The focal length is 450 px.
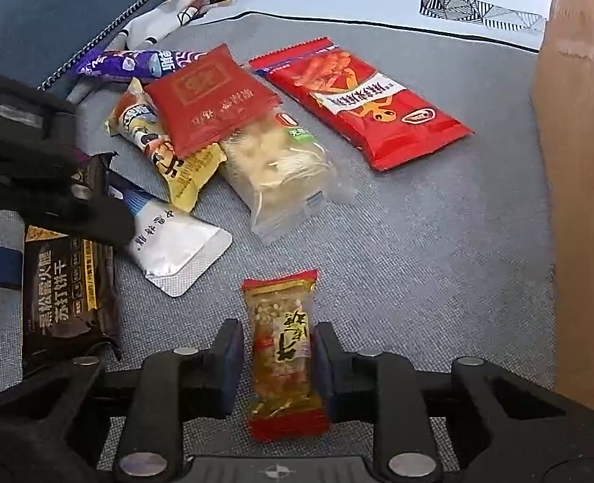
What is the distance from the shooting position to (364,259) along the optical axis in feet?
0.642

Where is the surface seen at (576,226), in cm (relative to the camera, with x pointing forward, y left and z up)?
(16.2, -11.5, 0.5)

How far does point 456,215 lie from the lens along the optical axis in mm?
206

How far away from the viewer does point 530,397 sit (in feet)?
0.245

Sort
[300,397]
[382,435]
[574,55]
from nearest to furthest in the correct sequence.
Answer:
[382,435]
[300,397]
[574,55]

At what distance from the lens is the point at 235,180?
0.699 feet

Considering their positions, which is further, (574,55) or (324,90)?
(324,90)

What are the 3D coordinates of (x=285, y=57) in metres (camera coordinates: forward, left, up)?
(0.299, 0.007, 0.128)

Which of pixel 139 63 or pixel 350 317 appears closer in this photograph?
pixel 350 317

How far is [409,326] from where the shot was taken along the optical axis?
0.570 feet

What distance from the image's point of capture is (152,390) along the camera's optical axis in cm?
7.9

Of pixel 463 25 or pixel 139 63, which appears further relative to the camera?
pixel 463 25

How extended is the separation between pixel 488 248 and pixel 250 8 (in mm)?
315

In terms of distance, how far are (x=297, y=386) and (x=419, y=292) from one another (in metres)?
0.077

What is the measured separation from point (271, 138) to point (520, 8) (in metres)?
0.304

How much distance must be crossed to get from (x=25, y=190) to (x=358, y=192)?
0.507 ft

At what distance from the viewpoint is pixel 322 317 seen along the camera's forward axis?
0.180m

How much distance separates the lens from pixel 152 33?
1.185 feet

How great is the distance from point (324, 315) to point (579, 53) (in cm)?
16.4

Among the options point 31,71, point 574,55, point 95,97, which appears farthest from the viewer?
point 95,97

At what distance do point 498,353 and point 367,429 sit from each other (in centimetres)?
6.2

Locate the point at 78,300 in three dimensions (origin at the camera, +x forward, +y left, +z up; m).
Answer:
(0.171, 0.089, -0.025)

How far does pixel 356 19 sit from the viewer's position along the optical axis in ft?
1.113
